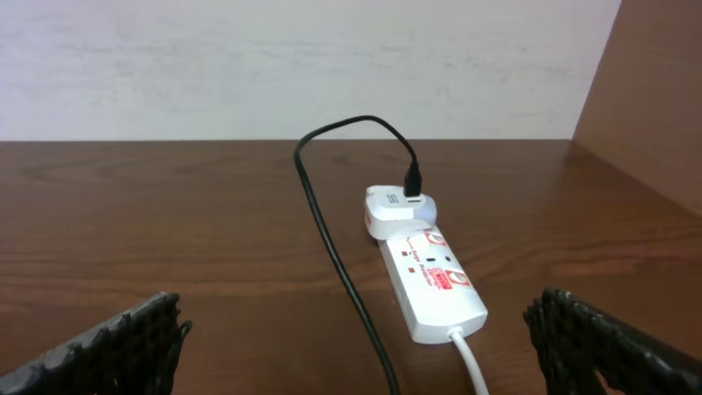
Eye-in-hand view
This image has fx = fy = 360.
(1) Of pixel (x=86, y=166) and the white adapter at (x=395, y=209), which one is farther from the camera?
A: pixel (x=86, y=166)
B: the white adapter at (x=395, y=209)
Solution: A
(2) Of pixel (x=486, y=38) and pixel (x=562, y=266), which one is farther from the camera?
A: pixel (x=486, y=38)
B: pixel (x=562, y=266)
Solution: A
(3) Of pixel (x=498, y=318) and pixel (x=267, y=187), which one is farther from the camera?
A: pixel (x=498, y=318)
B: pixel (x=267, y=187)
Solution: B
